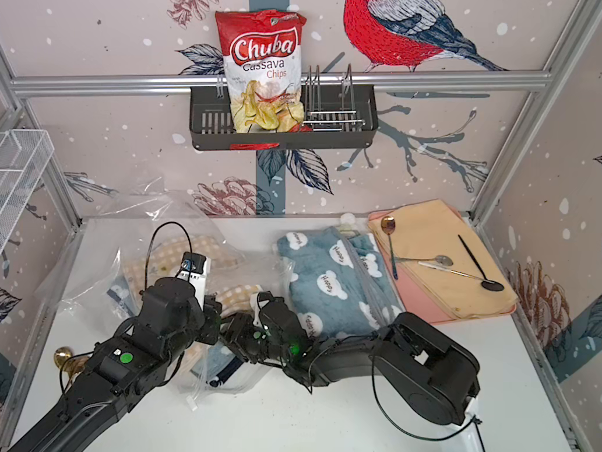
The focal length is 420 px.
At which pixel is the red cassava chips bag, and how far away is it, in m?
(261, 48), 0.831 m
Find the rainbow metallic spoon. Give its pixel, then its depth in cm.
(388, 224), 118.7 cm
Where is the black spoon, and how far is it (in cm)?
(486, 284), 106.6 cm
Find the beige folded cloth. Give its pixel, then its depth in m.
(440, 247), 1.160 m
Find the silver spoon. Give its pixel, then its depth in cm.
(444, 260), 112.6 cm
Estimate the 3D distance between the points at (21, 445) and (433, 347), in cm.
50.4
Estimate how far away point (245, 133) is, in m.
0.896
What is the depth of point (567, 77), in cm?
92.2
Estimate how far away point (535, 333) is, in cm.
103.8
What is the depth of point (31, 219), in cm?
108.3
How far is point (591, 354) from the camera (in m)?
0.871
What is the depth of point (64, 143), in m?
1.088
